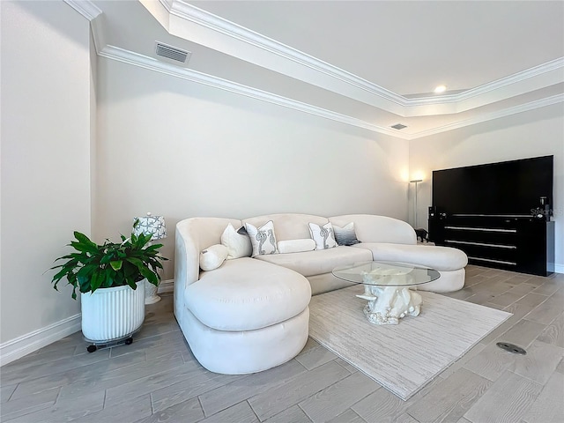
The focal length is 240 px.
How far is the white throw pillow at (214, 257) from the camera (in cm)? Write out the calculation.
Edges: (199, 256), (227, 256)
True size ≈ 24.3 cm
Size in pixels = 227 - 199 = 28 px
Distance = focal length * true size / size in pixels = 240 * 24.3 / 28 = 208.3 cm
